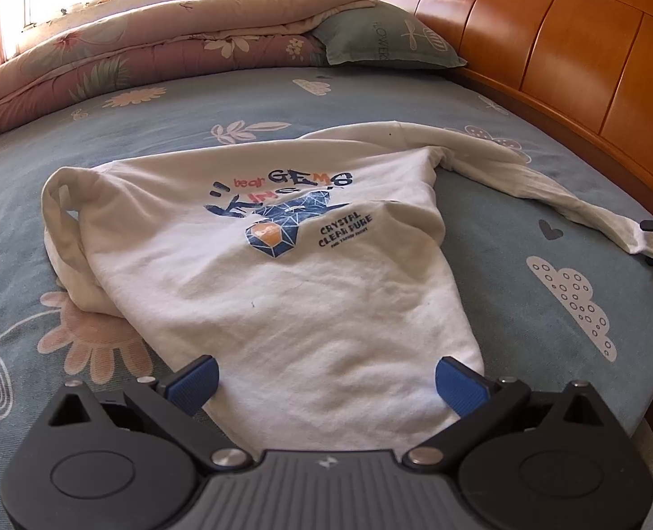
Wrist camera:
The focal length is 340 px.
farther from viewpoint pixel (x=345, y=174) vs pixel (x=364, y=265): pixel (x=345, y=174)
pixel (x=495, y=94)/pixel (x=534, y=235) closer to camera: pixel (x=534, y=235)
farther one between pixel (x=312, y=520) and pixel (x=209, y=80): pixel (x=209, y=80)
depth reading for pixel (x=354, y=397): 5.6 inches
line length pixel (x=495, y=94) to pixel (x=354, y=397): 37.3 inches
